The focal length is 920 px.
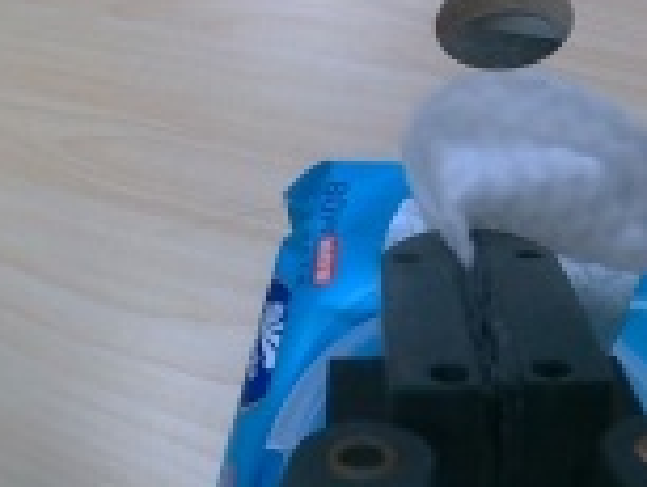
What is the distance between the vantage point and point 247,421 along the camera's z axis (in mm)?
222

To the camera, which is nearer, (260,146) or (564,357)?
(564,357)

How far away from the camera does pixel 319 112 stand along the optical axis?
32.1 cm

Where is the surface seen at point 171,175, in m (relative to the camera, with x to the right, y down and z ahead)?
(-0.051, -0.023, 0.319)

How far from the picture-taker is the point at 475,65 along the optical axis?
326 millimetres

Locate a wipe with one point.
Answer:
(556, 171)

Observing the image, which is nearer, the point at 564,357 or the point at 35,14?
the point at 564,357

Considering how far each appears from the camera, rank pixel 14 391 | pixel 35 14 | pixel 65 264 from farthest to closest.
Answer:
1. pixel 35 14
2. pixel 65 264
3. pixel 14 391

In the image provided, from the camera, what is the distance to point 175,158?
0.324m

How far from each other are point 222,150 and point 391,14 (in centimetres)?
8.3

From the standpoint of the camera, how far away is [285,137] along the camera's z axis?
0.318 metres

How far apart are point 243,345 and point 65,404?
55 mm

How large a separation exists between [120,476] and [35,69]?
18.0 centimetres

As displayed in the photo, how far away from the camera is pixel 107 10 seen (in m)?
0.380

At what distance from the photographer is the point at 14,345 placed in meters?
0.293

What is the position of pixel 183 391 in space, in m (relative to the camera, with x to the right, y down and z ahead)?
(-0.040, 0.043, 0.269)

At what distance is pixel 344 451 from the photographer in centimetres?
7.2
